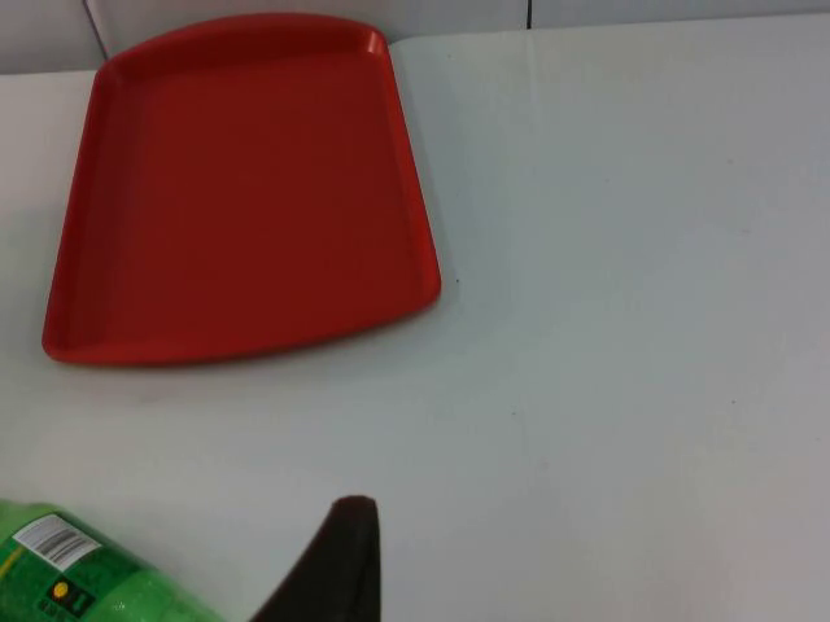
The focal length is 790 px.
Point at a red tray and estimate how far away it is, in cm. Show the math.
Position in the image: (247, 217)
Edge pixels: (67, 212), (411, 159)
Apparent size = sqrt((411 - 67)^2 + (212 - 159)^2) = 348 px
True size: about 25.5 cm
Depth = focal length * true size / apparent size = 790 * 25.5 / 348 = 57.9 cm
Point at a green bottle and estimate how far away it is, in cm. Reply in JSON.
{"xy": [65, 573], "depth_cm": 35.4}
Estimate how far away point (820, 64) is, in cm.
65.6
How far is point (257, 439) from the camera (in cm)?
45.8
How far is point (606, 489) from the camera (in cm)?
42.3
